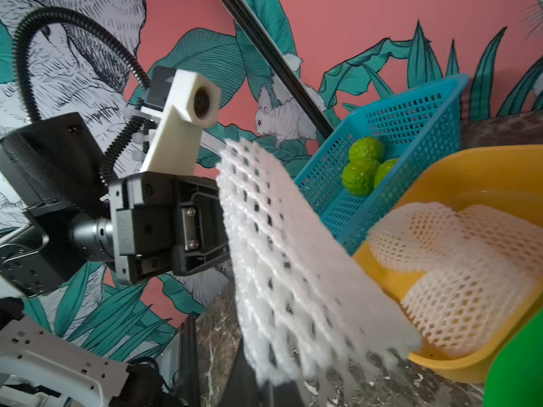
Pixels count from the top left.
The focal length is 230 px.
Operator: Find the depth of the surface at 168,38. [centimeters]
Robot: That's 60.4 centimeters.
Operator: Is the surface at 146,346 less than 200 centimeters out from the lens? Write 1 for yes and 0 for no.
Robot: 1
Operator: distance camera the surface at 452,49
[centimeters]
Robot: It's about 40.5 centimeters away.
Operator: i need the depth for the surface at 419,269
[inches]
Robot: Somewhere near 10.2 inches.
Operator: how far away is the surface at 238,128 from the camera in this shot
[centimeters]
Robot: About 70.1 centimeters from the camera.
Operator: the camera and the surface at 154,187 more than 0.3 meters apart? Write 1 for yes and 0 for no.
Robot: 0
